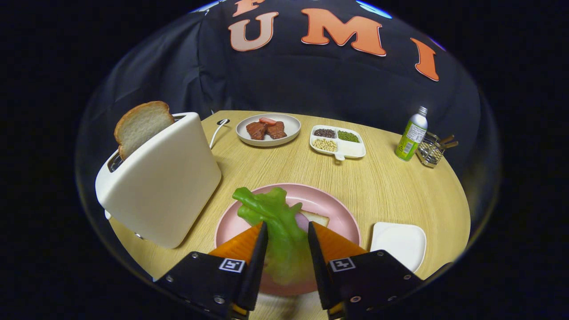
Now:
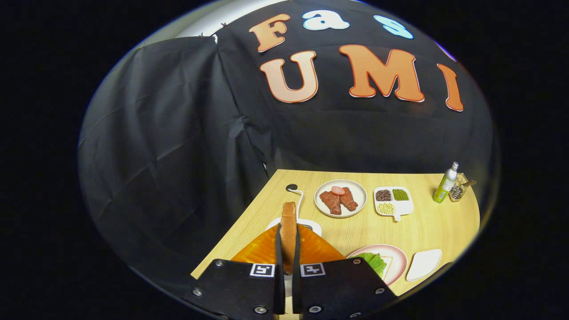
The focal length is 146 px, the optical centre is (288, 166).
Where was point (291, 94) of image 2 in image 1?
[247, 44]
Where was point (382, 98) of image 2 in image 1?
[337, 47]
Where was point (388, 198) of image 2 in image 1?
[331, 136]
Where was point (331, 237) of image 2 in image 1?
[240, 168]
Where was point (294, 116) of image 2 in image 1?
[246, 63]
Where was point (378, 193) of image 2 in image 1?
[318, 130]
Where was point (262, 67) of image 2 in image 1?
[230, 27]
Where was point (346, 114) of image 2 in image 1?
[296, 58]
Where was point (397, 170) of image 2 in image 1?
[352, 121]
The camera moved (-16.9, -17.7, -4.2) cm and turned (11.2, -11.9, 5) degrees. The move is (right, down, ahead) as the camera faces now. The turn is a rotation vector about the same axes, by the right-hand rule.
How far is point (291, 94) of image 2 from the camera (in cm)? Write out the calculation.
Same point in image 1: (247, 44)
Lens distortion: too large to triangulate
Depth by eye ≈ 67.4 cm
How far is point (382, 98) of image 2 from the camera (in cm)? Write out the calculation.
Same point in image 1: (337, 47)
Lens distortion: too large to triangulate
Depth by eye ≈ 46.7 cm
